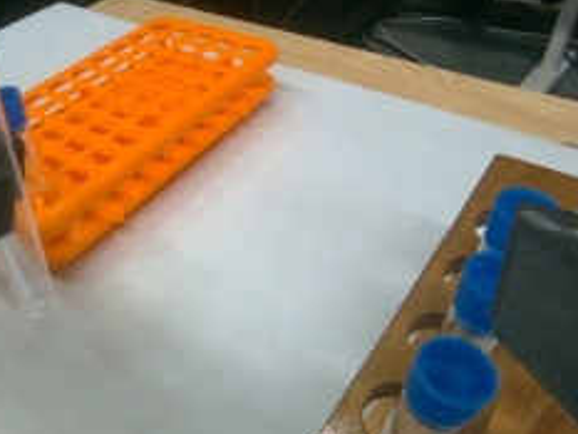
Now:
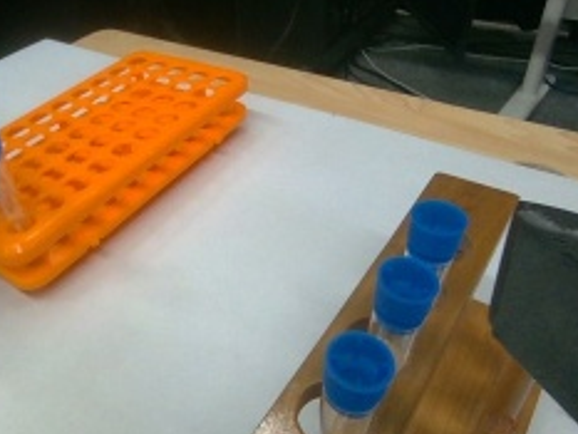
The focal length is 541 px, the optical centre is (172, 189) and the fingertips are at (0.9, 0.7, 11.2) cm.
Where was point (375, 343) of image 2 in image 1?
[472, 351]
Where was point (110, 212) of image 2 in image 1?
[135, 187]
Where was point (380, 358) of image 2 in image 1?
[478, 368]
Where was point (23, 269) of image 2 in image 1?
[46, 245]
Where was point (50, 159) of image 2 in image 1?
[71, 130]
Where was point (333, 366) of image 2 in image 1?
[426, 375]
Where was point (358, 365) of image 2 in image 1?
[449, 375]
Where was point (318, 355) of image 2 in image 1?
[383, 355]
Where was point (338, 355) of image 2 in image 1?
[428, 363]
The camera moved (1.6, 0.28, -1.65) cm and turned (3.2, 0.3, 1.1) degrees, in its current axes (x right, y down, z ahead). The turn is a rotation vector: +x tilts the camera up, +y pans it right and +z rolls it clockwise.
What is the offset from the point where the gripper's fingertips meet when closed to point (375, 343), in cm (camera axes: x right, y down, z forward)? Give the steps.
In image 1: (472, 351)
Lens distortion: small
Corrected for the turn = (472, 351) rotated by (-3.2, -0.3, -1.1) degrees = (477, 378)
Disparity in x = 477 - 375 = 102 px
Pixels from centre = 477 - 172 = 305 px
Depth = (focal length * move right - pixels from centre * move ahead) / disparity = (541 * 1.6 - 305 * (-1.65)) / 102 = (865.6 - (-503.25)) / 102 = 1368.85 / 102 = 13.4 cm
Right of the camera = (x - centre x) * depth / focal length = (375 - 172) * 13.4 / 541 = 5.0 cm
Down from the camera = (y - centre y) * depth / focal length = (343 - 189) * 13.4 / 541 = 3.8 cm
Offset = (right, down, depth) - fingertips = (5.0, 3.8, 13.4) - (0.9, 0.7, 11.2) = (4.1, 3.1, 2.2) cm
Would closing now pinch that exact spot? no
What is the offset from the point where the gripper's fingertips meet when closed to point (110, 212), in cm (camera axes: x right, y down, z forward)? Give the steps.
In image 1: (135, 187)
Lens distortion: small
Corrected for the turn = (135, 187) rotated by (-3.2, -0.3, -1.1) degrees = (132, 218)
Disparity in x = 132 - 110 = 22 px
Pixels from centre = 132 - 172 = -40 px
Depth = (focal length * move right - pixels from centre * move ahead) / disparity = (541 * 1.6 - (-40) * (-1.65)) / 22 = (865.6 - 66) / 22 = 799.6 / 22 = 36.3 cm
Right of the camera = (x - centre x) * depth / focal length = (110 - 172) * 36.3 / 541 = -4.2 cm
Down from the camera = (y - centre y) * depth / focal length = (212 - 189) * 36.3 / 541 = 1.5 cm
Offset = (right, down, depth) - fingertips = (-4.2, 1.5, 36.3) - (0.9, 0.7, 11.2) = (-5.1, 0.8, 25.1) cm
Would closing now pinch that exact spot? no
